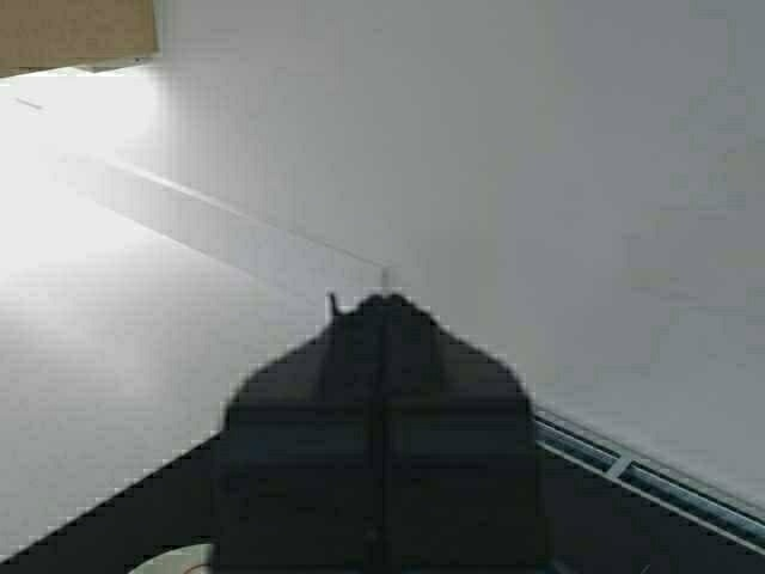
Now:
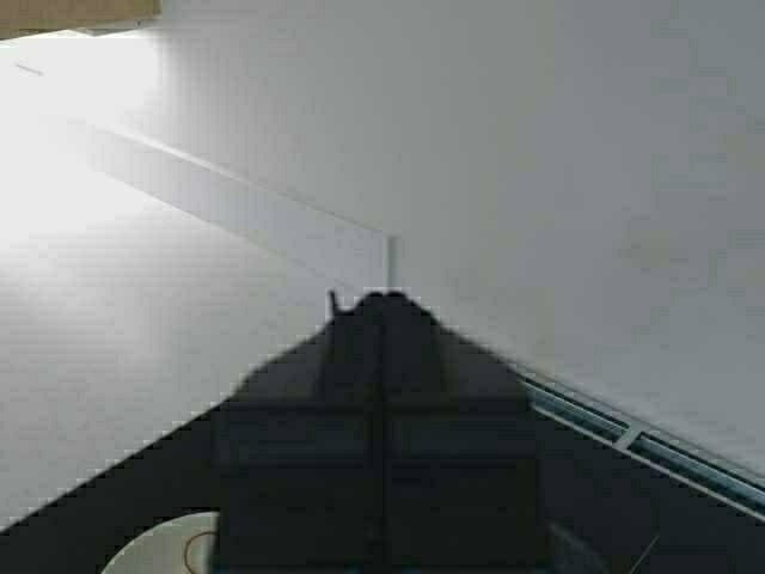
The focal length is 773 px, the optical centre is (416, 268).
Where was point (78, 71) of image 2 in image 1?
[78, 103]
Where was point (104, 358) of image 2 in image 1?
[104, 387]
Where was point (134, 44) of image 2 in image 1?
[134, 83]
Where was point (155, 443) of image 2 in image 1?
[156, 472]
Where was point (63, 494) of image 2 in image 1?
[64, 523]
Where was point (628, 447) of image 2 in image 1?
[618, 476]
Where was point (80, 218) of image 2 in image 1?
[79, 248]
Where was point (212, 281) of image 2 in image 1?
[210, 311]
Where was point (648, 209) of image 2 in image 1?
[637, 244]
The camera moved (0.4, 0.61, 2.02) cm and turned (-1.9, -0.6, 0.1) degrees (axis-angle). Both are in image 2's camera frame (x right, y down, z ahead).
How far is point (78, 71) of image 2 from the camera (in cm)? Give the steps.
Match in image 1: (78, 103)
Lens distortion: small
With the camera's turn undone = (78, 103) rotated by (1.9, 0.6, -0.1) degrees = (85, 77)
Parallax in x = 85 - 78 = 7 px, too small to triangulate
Depth: about 131.4 cm
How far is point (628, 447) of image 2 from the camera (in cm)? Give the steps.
Match in image 1: (618, 476)
Lens distortion: small
With the camera's turn undone = (618, 476) rotated by (1.9, 0.6, -0.1) degrees = (625, 449)
Parallax in x = 625 - 628 = -3 px, too small to triangulate
Depth: about 73.9 cm
